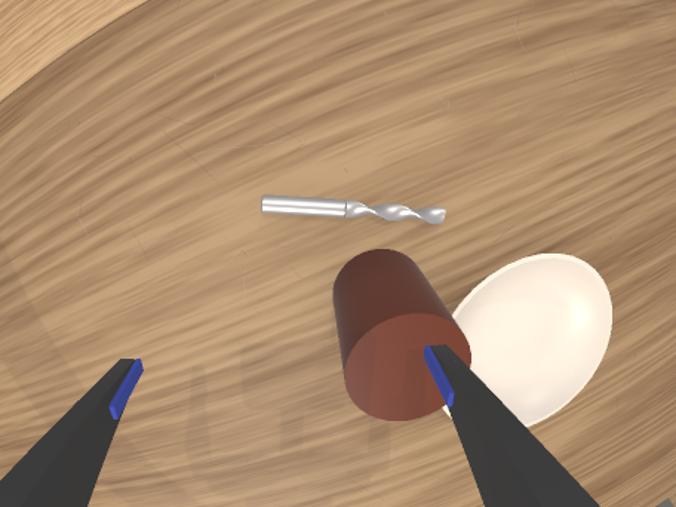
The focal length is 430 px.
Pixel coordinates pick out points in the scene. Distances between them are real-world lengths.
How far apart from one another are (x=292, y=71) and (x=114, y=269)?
157 mm

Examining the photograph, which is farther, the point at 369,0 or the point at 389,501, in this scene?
the point at 389,501

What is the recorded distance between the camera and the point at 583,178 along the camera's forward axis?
9.55 inches

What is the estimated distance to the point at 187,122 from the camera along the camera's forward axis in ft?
0.71

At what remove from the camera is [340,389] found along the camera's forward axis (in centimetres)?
27.7

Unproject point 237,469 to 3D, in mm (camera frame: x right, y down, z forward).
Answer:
(-75, 167, 297)

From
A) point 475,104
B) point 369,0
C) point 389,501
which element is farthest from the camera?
point 389,501

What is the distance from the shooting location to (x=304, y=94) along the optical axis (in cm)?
21.6

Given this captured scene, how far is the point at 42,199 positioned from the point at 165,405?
163mm

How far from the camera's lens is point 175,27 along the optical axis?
7.78 inches

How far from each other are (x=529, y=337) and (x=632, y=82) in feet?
0.61

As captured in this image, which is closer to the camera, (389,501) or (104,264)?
(104,264)

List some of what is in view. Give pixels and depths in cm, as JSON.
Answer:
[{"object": "bowl", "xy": [537, 332], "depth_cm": 27.1}, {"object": "cylinder", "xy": [392, 335], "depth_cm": 17.2}]

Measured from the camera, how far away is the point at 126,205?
22.7 centimetres

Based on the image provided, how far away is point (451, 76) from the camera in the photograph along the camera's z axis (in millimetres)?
218

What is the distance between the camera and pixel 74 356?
256mm

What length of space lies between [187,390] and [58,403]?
0.378ft

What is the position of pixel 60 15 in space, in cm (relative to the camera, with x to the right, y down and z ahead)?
(-61.1, -53.9, 71.6)
